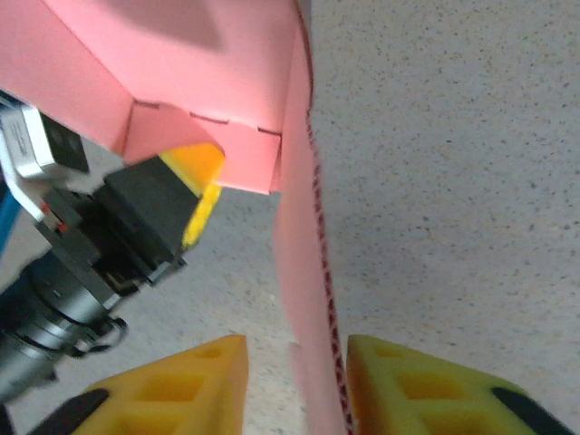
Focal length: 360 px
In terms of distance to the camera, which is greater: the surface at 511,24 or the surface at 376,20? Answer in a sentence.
Checking the surface at 511,24 against the surface at 376,20, the farther from the camera turns out to be the surface at 376,20.
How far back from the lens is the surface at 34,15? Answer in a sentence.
The camera is separated from the surface at 34,15 by 0.144 m.
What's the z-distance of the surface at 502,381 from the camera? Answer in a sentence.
Seen from the camera, the surface at 502,381 lies at a depth of 0.065 m.
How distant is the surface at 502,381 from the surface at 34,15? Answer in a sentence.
Taking depth into account, the surface at 34,15 and the surface at 502,381 are 0.201 m apart.
